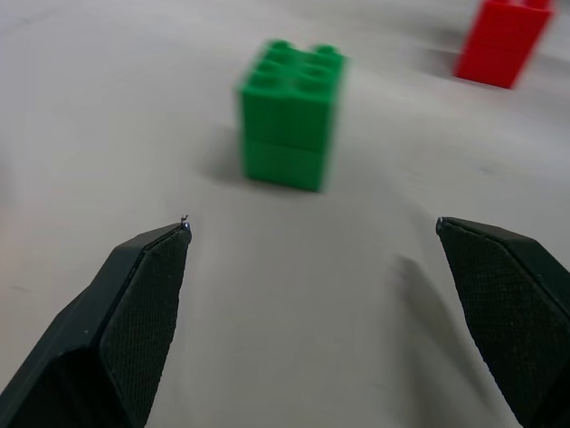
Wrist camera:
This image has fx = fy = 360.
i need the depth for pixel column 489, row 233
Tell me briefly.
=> Roughly 8.0 cm from the viewpoint.
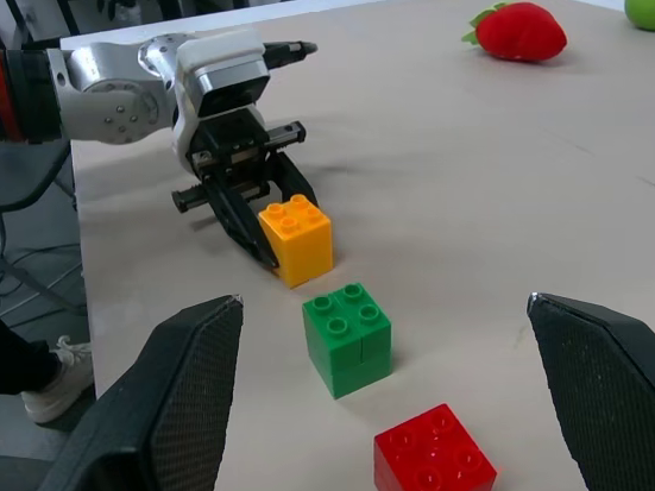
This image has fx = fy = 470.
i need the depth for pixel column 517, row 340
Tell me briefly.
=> Roughly 22.2 cm from the viewpoint.
